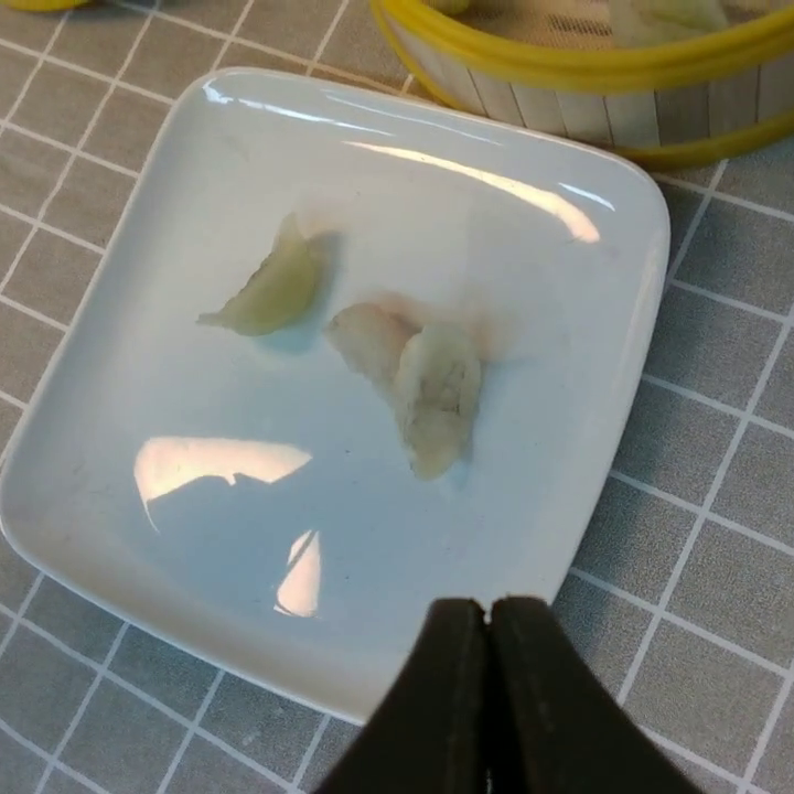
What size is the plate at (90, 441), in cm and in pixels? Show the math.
Real size ≈ 23.7 cm
Edges: (217, 665), (466, 117)
Apparent size = √((466 − 217)² + (665 − 117)²) = 602 px
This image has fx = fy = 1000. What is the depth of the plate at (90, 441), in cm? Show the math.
Depth = focal length × real size / apparent size = 1000 × 23.7 / 602 = 39.4 cm
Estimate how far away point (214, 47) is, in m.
0.476
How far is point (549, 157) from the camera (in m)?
0.394
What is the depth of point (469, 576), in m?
0.371
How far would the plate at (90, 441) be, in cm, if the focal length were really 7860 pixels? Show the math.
Depth = focal length × real size / apparent size = 7860 × 23.7 / 602 = 309.4 cm
